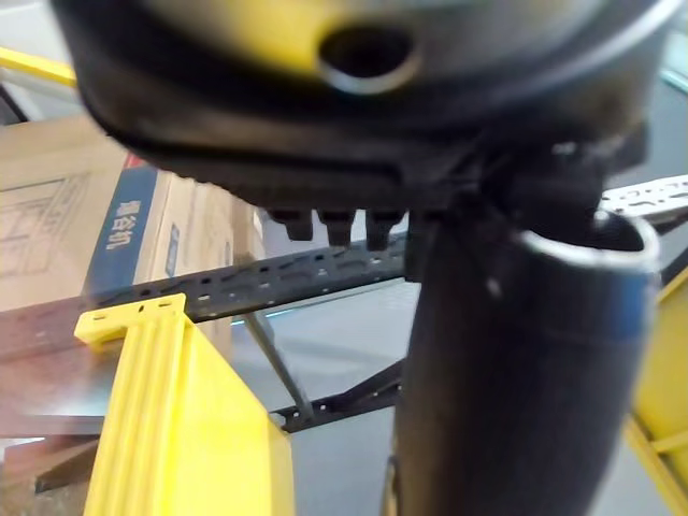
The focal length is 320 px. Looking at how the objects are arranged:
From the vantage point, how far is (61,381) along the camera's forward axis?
0.902ft

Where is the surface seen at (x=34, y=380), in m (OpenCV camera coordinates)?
(-0.279, 0.087, 0.274)

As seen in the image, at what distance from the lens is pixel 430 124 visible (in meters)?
0.044

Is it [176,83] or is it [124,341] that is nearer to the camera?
[176,83]

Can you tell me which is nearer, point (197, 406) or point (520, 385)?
point (520, 385)

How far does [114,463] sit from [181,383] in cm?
6.5

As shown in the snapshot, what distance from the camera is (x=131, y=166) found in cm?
65.2

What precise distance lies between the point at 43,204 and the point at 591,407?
2.816ft

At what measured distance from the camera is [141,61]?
1.59 inches

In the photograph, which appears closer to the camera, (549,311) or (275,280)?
(549,311)

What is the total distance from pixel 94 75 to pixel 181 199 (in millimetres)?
697

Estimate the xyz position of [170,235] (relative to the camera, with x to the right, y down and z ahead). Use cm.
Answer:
(-32.6, -7.4, 55.7)

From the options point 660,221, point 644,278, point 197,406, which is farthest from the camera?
point 660,221

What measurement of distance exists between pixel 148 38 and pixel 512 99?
0.046 meters

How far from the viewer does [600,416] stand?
0.137ft

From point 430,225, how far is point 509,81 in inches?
1.57

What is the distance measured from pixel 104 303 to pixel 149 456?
0.159 m

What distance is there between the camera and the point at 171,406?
0.244m

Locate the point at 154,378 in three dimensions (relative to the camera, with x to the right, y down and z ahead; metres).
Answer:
(-0.158, 0.077, 0.250)

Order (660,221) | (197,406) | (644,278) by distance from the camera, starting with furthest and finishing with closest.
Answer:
(660,221), (197,406), (644,278)

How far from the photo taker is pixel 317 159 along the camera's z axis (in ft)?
0.159

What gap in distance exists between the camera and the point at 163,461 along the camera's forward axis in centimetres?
22.1

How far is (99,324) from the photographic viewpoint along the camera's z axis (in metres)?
0.284
